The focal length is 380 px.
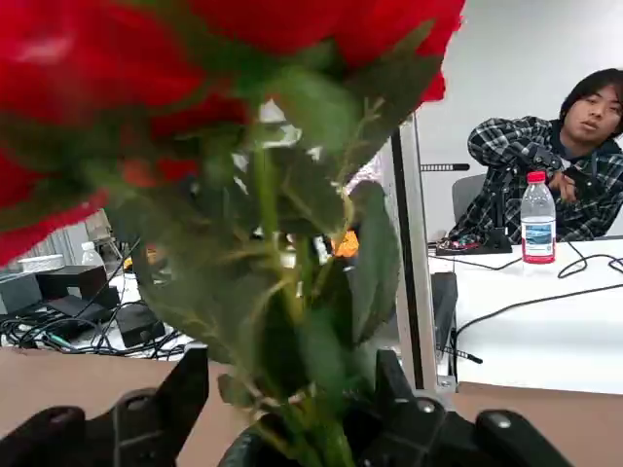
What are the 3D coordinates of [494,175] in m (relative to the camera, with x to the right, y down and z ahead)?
(0.781, -0.272, 1.614)

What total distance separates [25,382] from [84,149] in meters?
0.77

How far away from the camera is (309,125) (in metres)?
0.10

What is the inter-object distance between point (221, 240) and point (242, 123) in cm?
3.3

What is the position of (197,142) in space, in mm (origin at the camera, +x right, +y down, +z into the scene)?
(-31, -26, 101)

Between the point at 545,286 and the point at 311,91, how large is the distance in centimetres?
81.0

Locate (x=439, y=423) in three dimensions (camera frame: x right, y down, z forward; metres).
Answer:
(0.032, 0.046, 0.094)

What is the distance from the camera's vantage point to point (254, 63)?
0.09 m

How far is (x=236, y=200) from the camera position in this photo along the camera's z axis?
0.343 ft

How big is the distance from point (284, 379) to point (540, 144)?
167.9 cm

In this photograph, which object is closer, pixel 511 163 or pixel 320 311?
pixel 320 311

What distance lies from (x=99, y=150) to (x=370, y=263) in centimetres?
8.3

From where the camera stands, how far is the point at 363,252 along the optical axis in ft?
0.39

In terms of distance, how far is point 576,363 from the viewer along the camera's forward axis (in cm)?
49.5

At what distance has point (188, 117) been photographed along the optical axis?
0.317 feet

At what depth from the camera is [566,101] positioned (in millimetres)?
1439

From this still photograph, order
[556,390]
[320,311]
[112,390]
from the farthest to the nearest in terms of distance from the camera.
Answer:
[112,390]
[556,390]
[320,311]

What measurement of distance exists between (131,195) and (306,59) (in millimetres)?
58

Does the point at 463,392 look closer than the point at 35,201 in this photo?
No

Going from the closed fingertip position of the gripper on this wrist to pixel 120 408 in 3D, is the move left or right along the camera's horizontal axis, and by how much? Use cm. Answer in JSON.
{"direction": "left", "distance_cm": 4.4}

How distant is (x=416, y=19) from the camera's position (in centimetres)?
9.4

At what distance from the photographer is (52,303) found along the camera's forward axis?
3.031ft

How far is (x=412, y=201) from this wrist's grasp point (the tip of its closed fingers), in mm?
294

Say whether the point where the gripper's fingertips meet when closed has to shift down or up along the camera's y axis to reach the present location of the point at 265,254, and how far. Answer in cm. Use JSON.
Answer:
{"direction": "up", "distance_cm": 4.6}

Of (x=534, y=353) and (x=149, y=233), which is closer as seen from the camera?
(x=149, y=233)

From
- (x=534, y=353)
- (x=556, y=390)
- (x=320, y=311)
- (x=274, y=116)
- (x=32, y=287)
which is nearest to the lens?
(x=274, y=116)

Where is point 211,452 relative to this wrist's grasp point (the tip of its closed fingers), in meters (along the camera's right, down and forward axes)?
(-0.108, 0.194, 0.272)
